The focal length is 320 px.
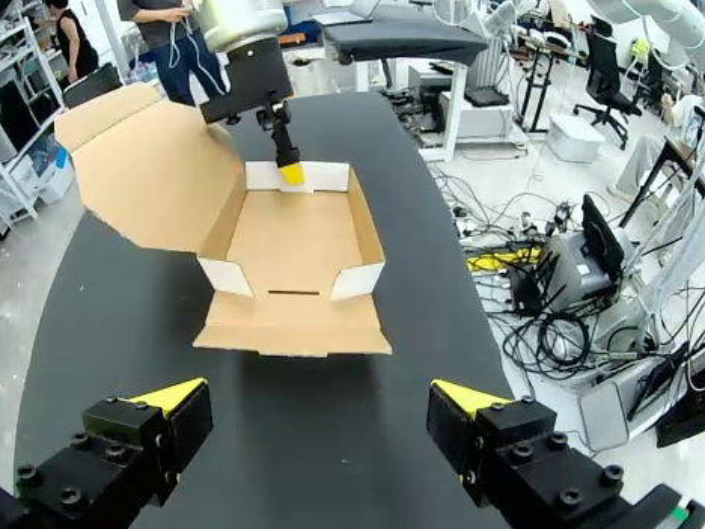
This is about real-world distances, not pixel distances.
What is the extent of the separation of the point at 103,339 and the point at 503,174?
1.955m

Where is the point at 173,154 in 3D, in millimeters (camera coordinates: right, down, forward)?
(-170, -109, 260)

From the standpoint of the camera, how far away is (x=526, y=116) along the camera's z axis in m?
2.003

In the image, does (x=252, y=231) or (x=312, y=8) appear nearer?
(x=252, y=231)

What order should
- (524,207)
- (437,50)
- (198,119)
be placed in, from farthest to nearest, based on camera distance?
(524,207)
(437,50)
(198,119)

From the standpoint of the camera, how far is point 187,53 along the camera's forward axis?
119.5 cm

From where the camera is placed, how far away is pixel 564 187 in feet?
5.397

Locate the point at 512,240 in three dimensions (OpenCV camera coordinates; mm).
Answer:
(765, -116, 1377)

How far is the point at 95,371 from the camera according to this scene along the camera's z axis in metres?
0.299

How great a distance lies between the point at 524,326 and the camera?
3.296ft

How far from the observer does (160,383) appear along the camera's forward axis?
0.977ft

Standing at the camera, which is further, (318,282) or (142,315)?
(142,315)

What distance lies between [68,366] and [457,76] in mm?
1721

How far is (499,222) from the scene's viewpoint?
1464 millimetres

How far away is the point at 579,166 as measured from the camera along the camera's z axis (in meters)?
1.797

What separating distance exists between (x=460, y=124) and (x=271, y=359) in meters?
1.759

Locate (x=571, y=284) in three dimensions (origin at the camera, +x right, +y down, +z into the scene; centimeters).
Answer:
(76.4, 6.2, 91.4)

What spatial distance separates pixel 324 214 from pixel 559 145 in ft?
7.218

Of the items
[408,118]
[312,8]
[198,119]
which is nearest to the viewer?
[198,119]

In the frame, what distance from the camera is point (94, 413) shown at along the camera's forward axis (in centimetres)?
5.6

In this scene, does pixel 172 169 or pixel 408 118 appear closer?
pixel 172 169

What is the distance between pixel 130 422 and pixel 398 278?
337 millimetres

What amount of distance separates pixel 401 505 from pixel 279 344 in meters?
0.195
